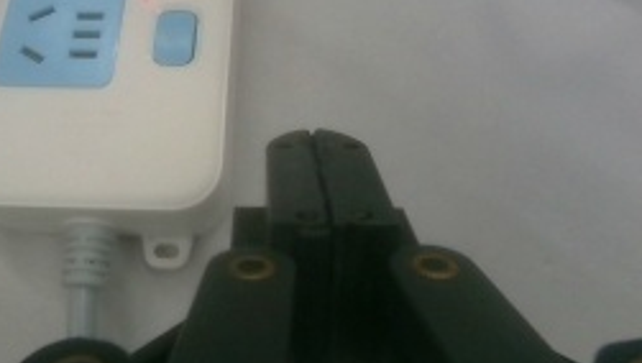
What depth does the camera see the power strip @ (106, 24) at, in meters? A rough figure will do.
I'd say 0.15 meters.
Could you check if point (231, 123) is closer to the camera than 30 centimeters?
Yes.
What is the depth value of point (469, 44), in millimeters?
Roughly 191 millimeters.
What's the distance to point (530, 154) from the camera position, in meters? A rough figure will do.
Depth: 0.18 meters.
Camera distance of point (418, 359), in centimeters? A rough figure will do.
7 centimeters or so.
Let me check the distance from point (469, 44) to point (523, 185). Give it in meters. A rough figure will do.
Roughly 0.05 meters in a straight line.
